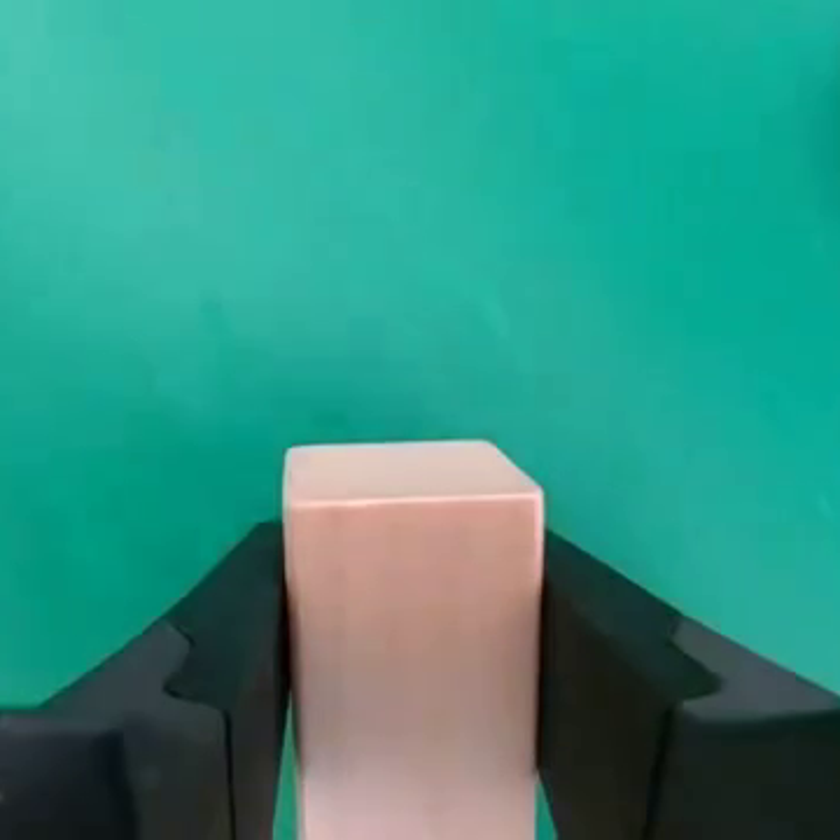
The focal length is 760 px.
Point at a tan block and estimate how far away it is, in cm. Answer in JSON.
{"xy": [414, 582], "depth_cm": 8.0}
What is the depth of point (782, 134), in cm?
12.6
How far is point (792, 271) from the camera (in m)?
0.125
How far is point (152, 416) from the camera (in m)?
0.124
